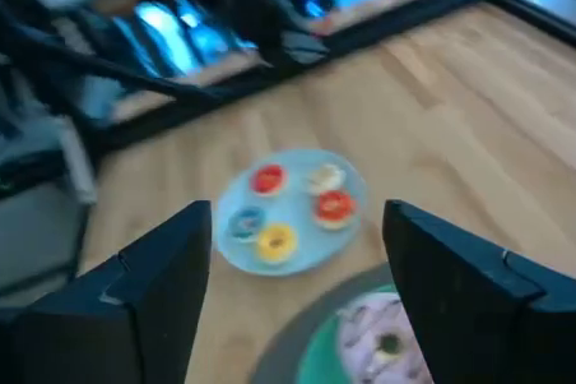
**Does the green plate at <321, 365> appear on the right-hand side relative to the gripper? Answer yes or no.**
yes

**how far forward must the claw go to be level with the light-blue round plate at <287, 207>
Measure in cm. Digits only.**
35.6

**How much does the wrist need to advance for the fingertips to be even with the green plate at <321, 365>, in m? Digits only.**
0.169

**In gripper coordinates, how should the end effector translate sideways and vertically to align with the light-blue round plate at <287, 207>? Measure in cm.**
right: 1.2; down: 18.3

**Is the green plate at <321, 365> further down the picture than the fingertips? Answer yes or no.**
yes

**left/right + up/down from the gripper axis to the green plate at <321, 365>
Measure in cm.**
right: 3.4; down: 23.4

